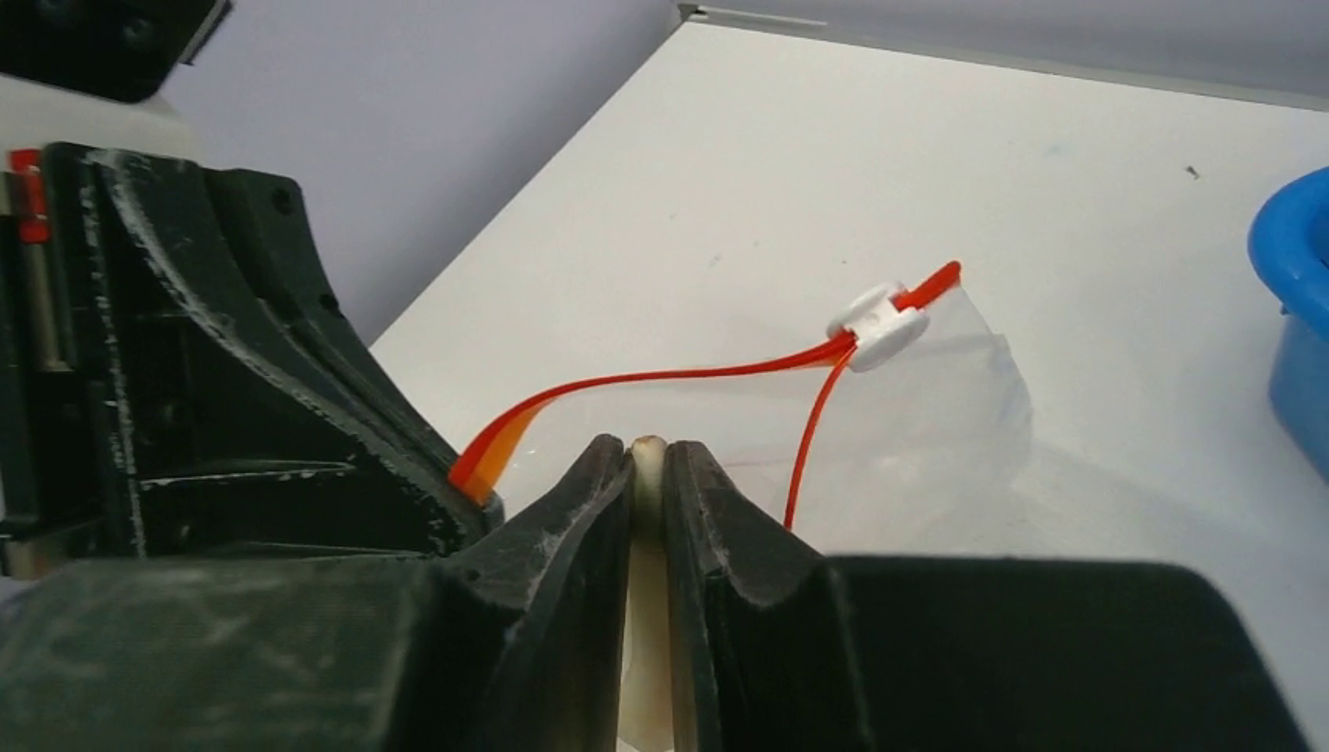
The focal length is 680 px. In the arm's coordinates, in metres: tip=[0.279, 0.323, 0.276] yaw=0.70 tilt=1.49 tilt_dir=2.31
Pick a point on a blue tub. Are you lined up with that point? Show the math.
Blue tub: pixel (1289, 231)
Spot straight below the gripper: (839, 681)
Gap right in the image ≈ 0.216 m
Gap up in the image ≈ 0.133 m
Image right, in the arm's axes = (cos(yaw), sin(yaw)) = (cos(0.70), sin(0.70)) = (0.765, 0.644)
Image up, in the arm's axes = (-sin(yaw), cos(yaw)) = (-0.644, 0.765)
Move = gap right × image right + gap up × image up = 0.216 × (0.765, 0.644) + 0.133 × (-0.644, 0.765) = (0.080, 0.241) m
Target = tip + move = (0.279, 0.323) + (0.080, 0.241) = (0.359, 0.564) m
Length of the move = √(0.080² + 0.241²) = 0.254 m
Lined up (within 0.02 m)? 0.254 ≥ 0.02, so no
